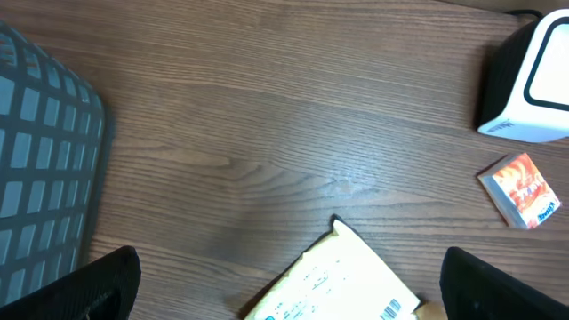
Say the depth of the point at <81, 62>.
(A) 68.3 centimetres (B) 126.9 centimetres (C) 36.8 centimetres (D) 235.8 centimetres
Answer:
(C)
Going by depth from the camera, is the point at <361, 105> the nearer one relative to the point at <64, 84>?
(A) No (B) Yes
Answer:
(A)
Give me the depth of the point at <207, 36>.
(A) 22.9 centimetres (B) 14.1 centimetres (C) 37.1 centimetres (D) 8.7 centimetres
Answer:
(C)
